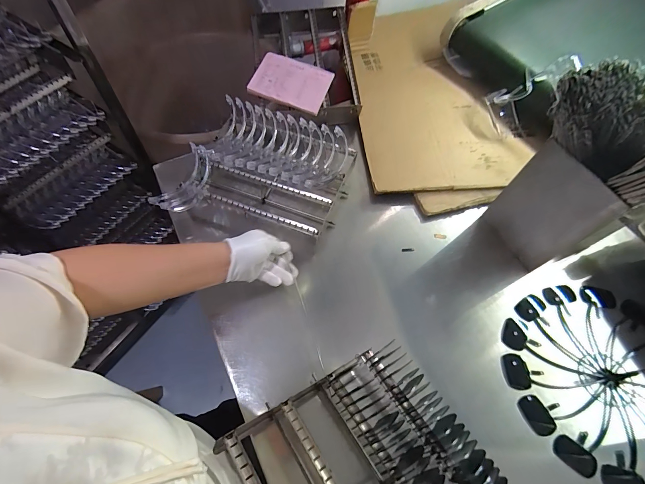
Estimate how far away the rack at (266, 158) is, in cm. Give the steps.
Edge pixels: (151, 200), (355, 151)
Physical size ≈ 43.8 cm
Size in pixels = sqrt((355 - 151)^2 + (200 - 151)^2) = 210 px
Focal length ≈ 300 px
Distance = focal length * physical size / size in pixels = 300 * 43.8 / 210 = 62.6 cm
